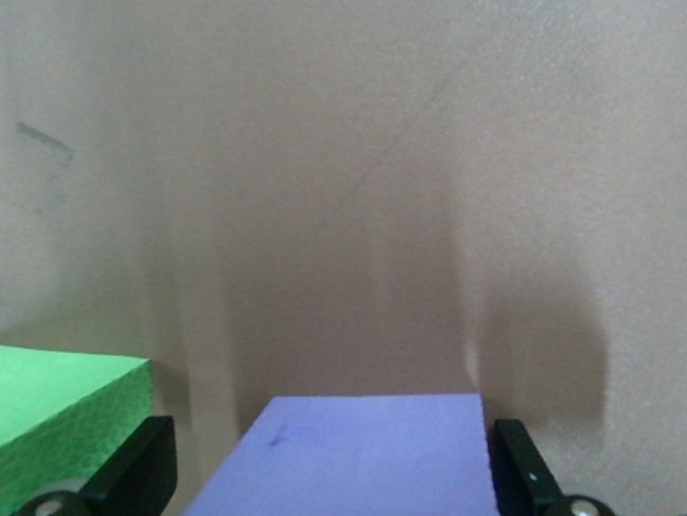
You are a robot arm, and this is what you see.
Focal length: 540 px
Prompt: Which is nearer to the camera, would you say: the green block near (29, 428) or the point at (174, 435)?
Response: the green block near (29, 428)

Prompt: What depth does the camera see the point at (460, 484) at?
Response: 10.7cm

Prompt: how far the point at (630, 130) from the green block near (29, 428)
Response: 15.7cm

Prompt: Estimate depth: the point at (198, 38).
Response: 15.0cm

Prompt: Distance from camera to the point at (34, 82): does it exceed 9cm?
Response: yes

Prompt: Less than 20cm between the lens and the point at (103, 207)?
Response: yes

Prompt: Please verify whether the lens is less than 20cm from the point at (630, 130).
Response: yes

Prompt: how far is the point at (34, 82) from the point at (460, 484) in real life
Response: 16.0cm

